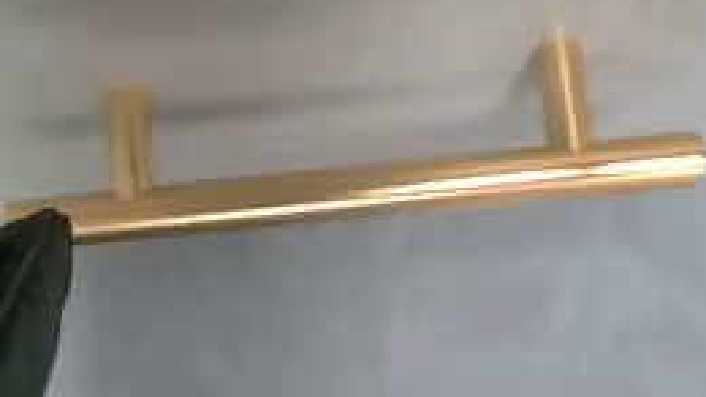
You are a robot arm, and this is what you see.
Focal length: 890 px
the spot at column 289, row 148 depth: 396 mm
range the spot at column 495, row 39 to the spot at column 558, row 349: 369 mm
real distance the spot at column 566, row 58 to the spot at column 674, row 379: 377 mm
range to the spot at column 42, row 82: 302 mm
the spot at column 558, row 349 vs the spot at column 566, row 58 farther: the spot at column 558, row 349
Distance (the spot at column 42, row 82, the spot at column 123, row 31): 45 mm
